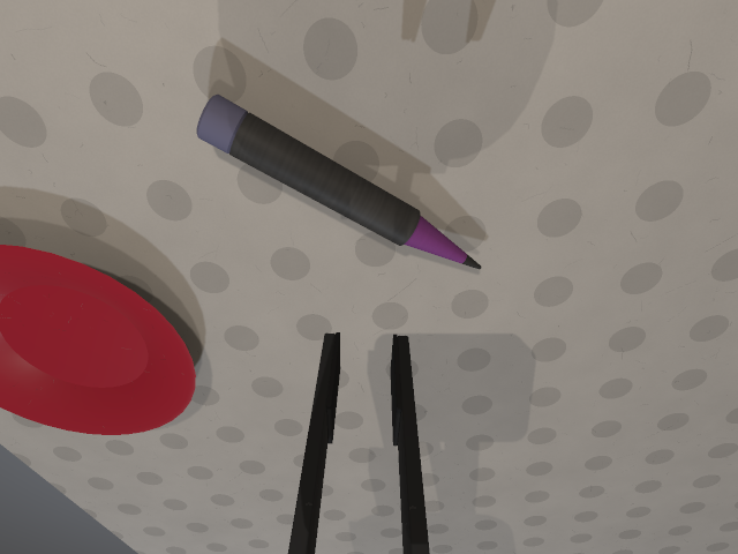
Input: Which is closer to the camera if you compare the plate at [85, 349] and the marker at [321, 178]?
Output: The marker.
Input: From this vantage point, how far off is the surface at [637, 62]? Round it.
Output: Approximately 0.15 meters.
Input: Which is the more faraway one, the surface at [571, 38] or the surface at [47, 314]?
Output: The surface at [47, 314].
